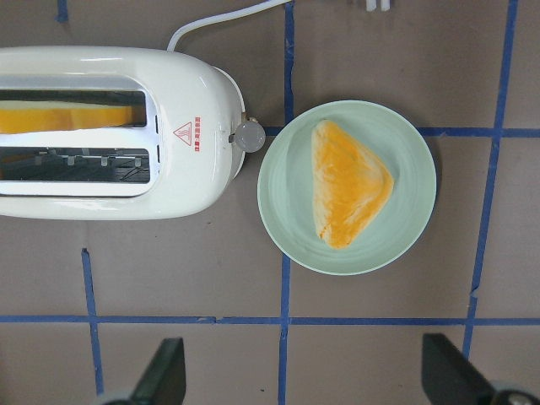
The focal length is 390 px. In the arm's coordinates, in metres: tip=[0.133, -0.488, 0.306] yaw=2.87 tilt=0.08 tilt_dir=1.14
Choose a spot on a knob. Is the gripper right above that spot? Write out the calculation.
Knob: pixel (251, 135)
Spot straight below the gripper: (285, 207)
Error right in the picture ≈ -0.030 m
Error up in the picture ≈ 0.084 m
Picture right, in the arm's axes = (cos(yaw), sin(yaw)) = (cos(2.87), sin(2.87)) = (-0.963, 0.268)
Picture up, in the arm's axes = (-sin(yaw), cos(yaw)) = (-0.268, -0.963)
Move = error right × picture right + error up × picture up = -0.030 × (-0.963, 0.268) + 0.084 × (-0.268, -0.963) = (0.006, -0.089) m
New position = tip + move = (0.133, -0.488) + (0.006, -0.089) = (0.139, -0.577) m
Distance to move = √(0.006² + (-0.089)²) = 0.089 m
Lined up (within 0.02 m)? 0.089 ≥ 0.02, so no
